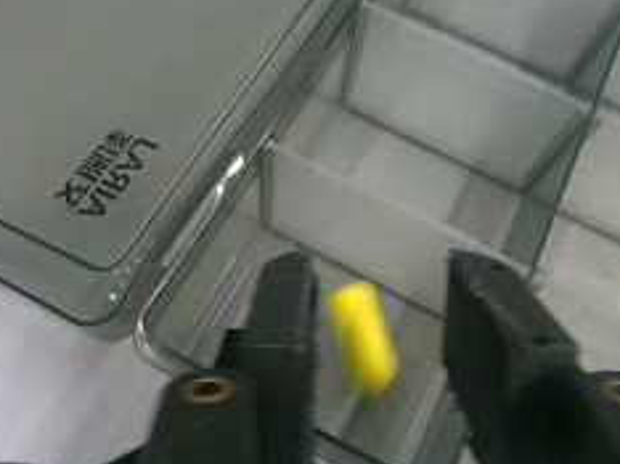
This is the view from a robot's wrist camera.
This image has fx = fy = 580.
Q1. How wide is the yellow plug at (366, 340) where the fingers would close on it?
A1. Best guess: 0.5 in.

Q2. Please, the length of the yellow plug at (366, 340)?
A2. Around 1.1 in, longest side.

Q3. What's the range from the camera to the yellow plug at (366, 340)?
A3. Estimated at 5.6 in.

